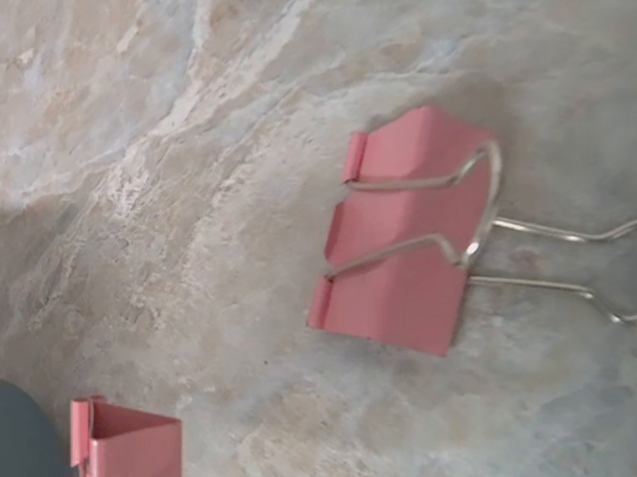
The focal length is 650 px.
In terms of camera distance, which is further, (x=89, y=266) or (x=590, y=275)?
(x=89, y=266)

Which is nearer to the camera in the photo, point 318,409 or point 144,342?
point 318,409

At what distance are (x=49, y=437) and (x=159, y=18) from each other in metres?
0.144

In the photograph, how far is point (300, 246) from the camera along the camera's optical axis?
19.5cm

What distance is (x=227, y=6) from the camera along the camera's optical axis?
220mm

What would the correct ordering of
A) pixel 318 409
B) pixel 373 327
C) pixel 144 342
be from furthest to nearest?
pixel 144 342 → pixel 318 409 → pixel 373 327

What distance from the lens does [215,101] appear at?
8.46 inches

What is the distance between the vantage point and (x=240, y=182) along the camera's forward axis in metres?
0.206

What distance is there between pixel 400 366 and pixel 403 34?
83 millimetres

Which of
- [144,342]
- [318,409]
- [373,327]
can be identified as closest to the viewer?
[373,327]

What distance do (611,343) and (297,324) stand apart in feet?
0.228

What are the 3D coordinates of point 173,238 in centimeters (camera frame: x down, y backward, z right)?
(0.0, -21.2, -4.8)

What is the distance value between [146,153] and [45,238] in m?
0.053

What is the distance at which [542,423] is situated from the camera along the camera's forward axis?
167mm

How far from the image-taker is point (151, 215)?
21.7 centimetres

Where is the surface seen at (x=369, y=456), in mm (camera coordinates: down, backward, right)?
(53, -177, 11)

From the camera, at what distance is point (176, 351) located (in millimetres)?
203

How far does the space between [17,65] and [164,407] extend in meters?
0.153

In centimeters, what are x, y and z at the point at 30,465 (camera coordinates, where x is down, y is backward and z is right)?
(6.7, -18.5, -8.9)

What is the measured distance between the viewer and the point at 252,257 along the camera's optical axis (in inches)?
7.88

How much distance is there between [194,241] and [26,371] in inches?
3.34

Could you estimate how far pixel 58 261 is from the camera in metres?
0.229
